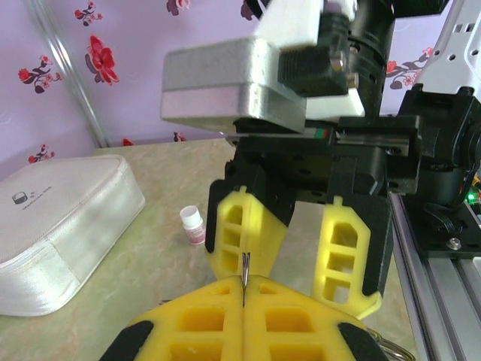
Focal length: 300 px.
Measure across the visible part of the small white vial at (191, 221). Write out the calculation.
Physical size ≈ 5.7 cm
Endpoints: (185, 207), (201, 243)
Size in pixels = √((201 − 185)² + (243 − 207)²) = 39 px
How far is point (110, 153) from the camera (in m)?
0.789
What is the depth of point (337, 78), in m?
0.090
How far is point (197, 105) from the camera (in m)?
0.093
